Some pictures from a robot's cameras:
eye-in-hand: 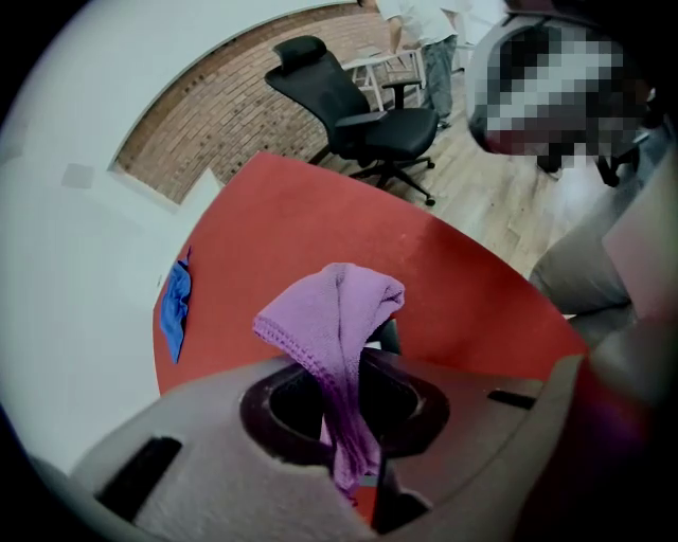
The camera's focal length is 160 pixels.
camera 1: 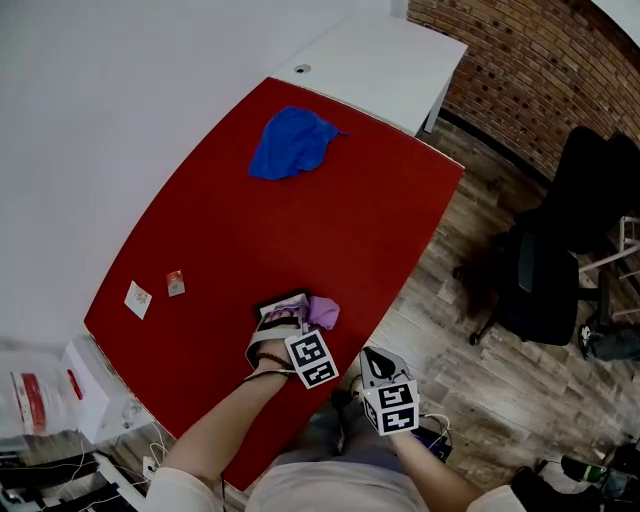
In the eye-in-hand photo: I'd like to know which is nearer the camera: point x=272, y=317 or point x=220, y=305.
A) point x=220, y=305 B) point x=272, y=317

B

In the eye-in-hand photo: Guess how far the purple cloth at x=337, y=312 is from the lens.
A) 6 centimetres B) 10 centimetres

B

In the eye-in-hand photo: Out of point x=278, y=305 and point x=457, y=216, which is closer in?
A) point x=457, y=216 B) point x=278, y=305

B

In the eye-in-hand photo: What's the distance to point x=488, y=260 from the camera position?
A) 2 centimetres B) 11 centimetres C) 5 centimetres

B

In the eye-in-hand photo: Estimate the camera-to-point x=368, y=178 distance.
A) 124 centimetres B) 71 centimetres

A

